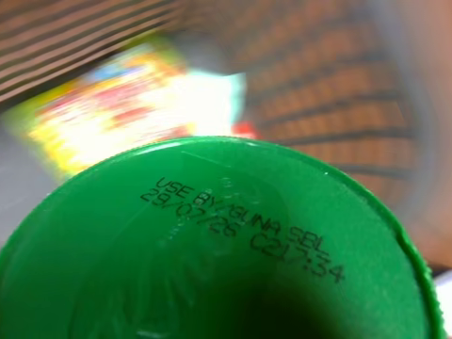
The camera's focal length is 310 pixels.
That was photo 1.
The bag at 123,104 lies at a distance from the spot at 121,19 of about 3.8 inches.
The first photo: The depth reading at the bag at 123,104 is 14.3 inches.
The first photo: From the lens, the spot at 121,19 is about 12.0 inches away.
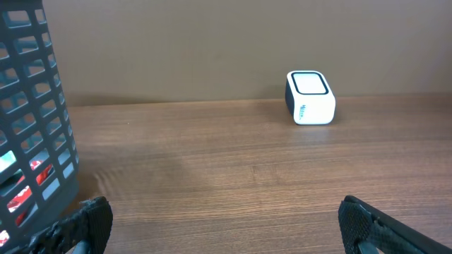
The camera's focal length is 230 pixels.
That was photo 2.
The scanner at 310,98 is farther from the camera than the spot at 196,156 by 2.7 inches.
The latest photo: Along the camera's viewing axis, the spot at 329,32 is 22.1 inches out.
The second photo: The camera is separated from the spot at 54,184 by 11.3 inches.
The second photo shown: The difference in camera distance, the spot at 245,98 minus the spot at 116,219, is 13.2 inches.
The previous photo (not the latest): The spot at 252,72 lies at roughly 15.2 inches from the camera.
